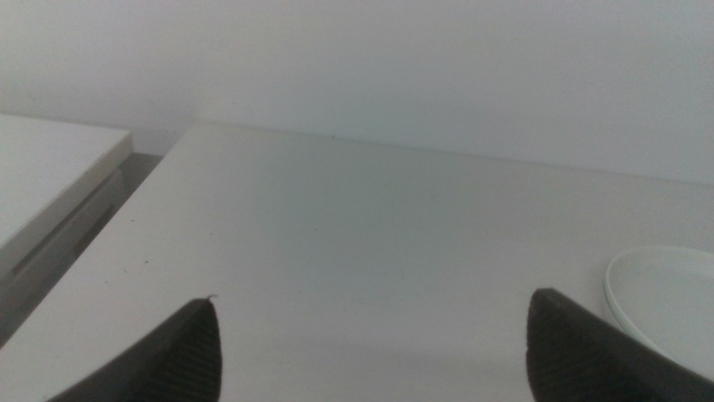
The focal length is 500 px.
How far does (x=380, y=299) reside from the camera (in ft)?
1.229

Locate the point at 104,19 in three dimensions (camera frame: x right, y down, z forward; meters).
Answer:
(-0.285, -0.204, 0.561)

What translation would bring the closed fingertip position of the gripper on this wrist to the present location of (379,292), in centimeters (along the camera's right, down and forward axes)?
(0.9, 3.8, 26.3)

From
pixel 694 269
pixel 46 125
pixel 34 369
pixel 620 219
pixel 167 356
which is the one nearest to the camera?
pixel 167 356

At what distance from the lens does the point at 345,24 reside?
1.820 feet

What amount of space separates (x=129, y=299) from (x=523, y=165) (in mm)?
460

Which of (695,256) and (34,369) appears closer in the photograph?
(34,369)

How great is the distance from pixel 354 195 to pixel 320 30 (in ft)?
0.642

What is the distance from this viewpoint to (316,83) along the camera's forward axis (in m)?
0.590

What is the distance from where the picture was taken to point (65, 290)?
345 mm

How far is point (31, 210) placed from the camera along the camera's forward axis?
42.0 cm

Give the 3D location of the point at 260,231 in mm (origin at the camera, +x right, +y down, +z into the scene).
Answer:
(-87, 24, 430)

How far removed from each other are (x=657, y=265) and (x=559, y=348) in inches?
16.33

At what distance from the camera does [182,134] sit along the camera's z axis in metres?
0.630

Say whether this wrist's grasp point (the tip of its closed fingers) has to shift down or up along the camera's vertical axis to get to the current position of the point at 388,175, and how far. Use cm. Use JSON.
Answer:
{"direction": "up", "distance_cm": 5.9}

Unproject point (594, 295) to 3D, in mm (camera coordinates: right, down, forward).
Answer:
(188, 74, 411)

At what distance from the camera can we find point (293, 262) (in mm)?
399

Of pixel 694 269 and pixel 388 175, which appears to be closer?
pixel 694 269

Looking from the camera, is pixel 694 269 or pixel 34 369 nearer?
pixel 34 369

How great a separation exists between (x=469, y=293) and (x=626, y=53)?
356 millimetres

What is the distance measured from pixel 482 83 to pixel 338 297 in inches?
13.21

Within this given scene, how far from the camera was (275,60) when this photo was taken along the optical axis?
578mm

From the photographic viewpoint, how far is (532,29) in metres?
0.551

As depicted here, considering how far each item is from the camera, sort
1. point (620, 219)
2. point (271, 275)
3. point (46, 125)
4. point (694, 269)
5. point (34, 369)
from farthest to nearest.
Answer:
point (46, 125) > point (620, 219) > point (694, 269) > point (271, 275) > point (34, 369)

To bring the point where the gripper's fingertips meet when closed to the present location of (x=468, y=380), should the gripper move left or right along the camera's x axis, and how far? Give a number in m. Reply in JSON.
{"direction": "right", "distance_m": 0.063}

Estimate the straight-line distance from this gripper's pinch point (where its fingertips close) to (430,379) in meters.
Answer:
0.218

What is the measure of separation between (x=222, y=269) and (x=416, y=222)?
0.185 metres
